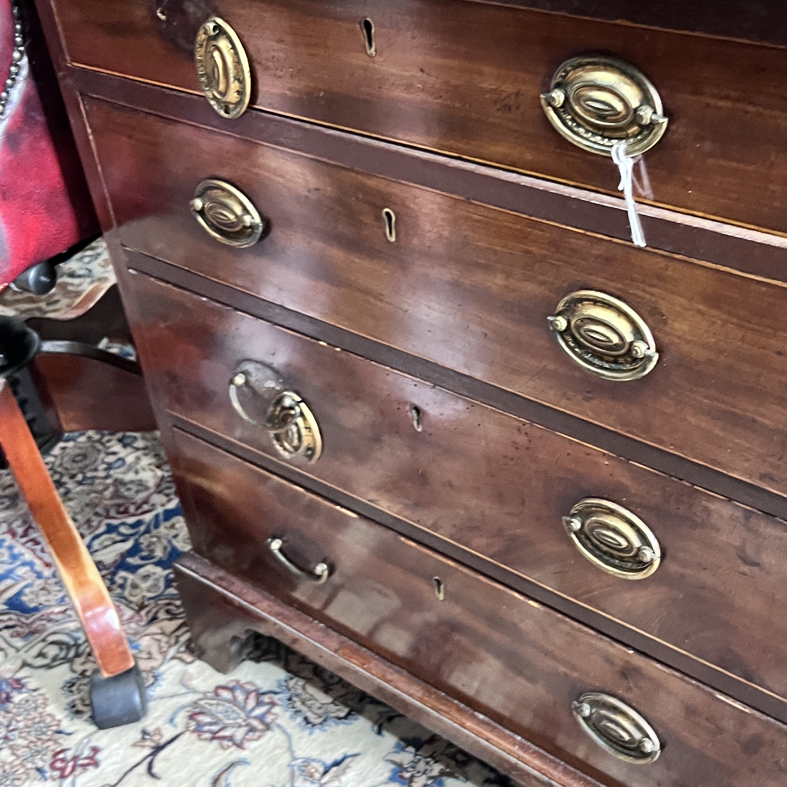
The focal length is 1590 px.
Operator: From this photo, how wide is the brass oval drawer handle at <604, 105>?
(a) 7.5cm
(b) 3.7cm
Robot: (a) 7.5cm
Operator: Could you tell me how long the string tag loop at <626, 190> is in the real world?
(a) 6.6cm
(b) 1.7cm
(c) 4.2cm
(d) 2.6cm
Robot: (a) 6.6cm
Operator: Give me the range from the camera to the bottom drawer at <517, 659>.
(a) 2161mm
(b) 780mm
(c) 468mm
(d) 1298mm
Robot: (d) 1298mm
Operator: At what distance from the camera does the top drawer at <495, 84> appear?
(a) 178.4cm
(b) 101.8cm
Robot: (b) 101.8cm
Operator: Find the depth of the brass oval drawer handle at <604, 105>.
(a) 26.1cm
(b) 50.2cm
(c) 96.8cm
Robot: (c) 96.8cm
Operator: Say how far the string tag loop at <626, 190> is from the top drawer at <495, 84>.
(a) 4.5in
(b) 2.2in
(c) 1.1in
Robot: (a) 4.5in
